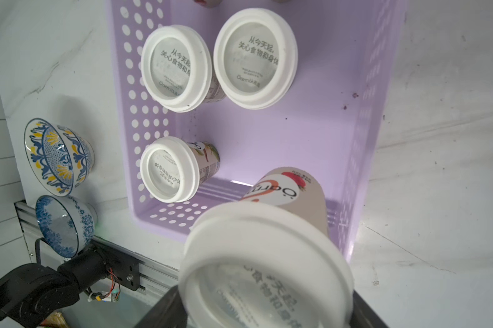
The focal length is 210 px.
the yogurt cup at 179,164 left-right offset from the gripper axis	8.6 centimeters to the left
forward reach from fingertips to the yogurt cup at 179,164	13.3 centimeters
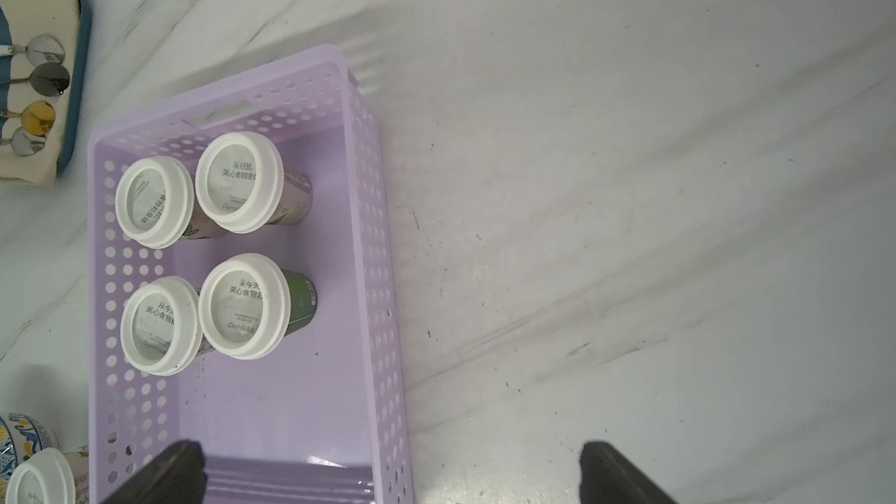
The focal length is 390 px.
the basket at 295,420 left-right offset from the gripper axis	8.5 centimeters to the left
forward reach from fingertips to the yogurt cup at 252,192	21.1 centimeters
